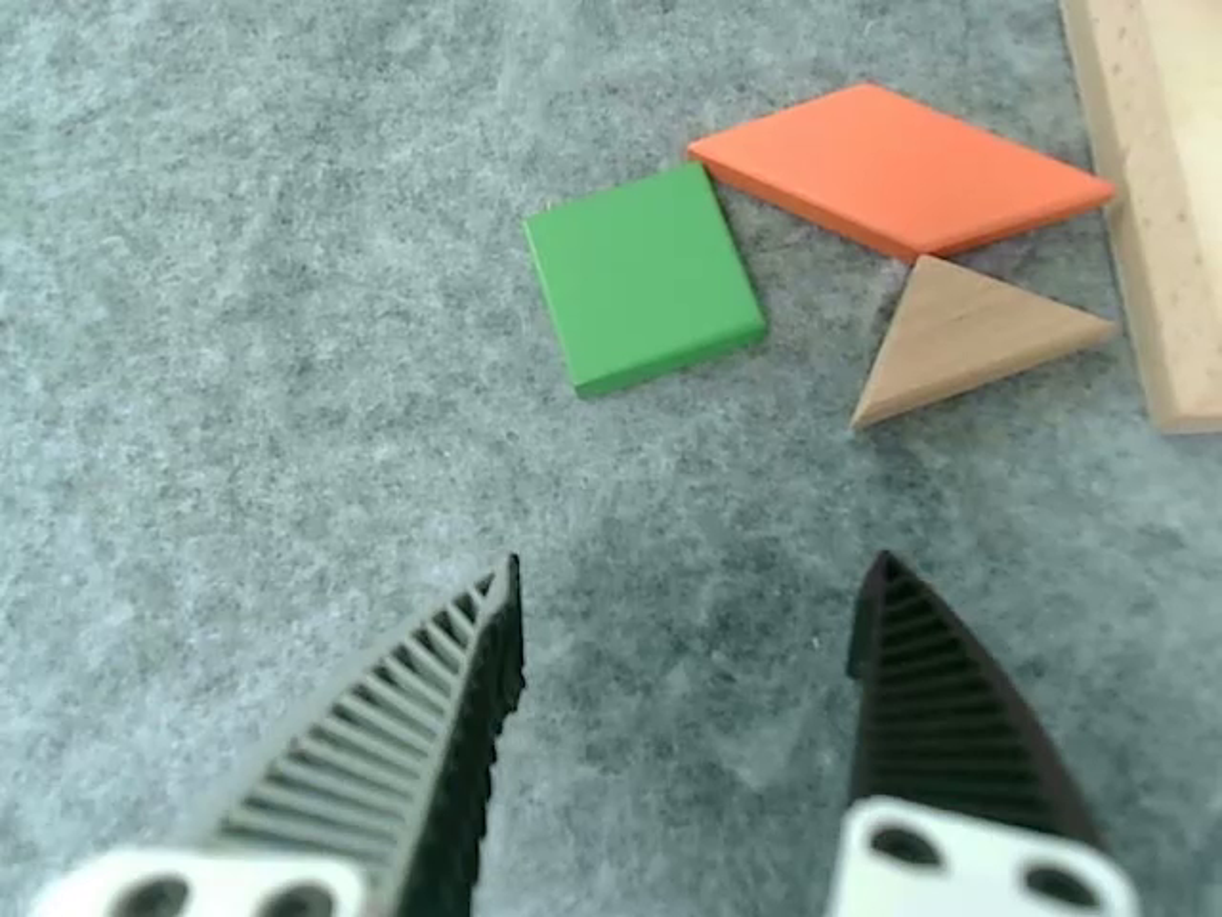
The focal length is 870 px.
Judging by the image, how wide do you think the green square at (644, 272) is? Tell me briefly.
3.2 cm wide.
So how far away from us is the wooden triangle at (974, 333) in this picture? Tell me briefly.
Somewhere near 13.7 cm.
How far apart, point to point, are the orange parallelogram at (896, 165) and the green square at (644, 272)? Tell me briefly.
Around 4.7 cm, point to point.
